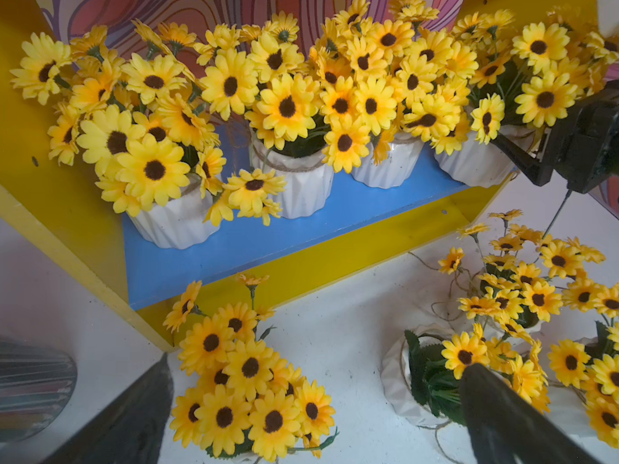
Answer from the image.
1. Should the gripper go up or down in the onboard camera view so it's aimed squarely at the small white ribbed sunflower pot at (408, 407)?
To line up on the small white ribbed sunflower pot at (408, 407), the camera view shows the gripper should go down.
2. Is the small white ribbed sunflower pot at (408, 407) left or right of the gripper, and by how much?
The left/right gap between the gripper fingers and the small white ribbed sunflower pot at (408, 407) measures 10.2 cm right.
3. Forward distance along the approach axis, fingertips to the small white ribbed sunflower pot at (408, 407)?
In the gripper's forward direction, the gap from the tips to the small white ribbed sunflower pot at (408, 407) measures 13.5 cm.
